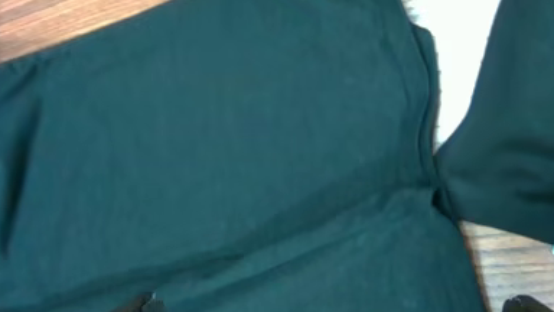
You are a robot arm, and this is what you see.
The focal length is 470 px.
Could you estimate how far the surface at (296,305) is from the camera? (Unit: cm) Format: JSON -> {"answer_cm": 30.9}
What's the distance from my viewpoint to the surface at (306,168)? (Unit: cm) Format: JSON -> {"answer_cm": 30.4}
What depth would a depth sensor at the camera report for the surface at (39,18)? (Unit: cm) Format: JSON -> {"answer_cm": 40.2}
Is the surface at (341,194) nearer to the camera than the surface at (189,285), or the other way round? Format: JSON -> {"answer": "surface at (341,194)"}
Depth estimate for the surface at (325,106), please. (Unit: cm) Format: JSON -> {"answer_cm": 29.8}
how far between the surface at (39,18) and the surface at (306,168)
(Unit: cm) Format: JSON -> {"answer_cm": 26.2}
Quick one: depth of the surface at (68,168)? (Unit: cm) Format: JSON -> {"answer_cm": 39.2}
Report the point-to-point distance between the surface at (189,285) and the surface at (296,305). (Unit: cm) Format: JSON -> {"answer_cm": 8.2}
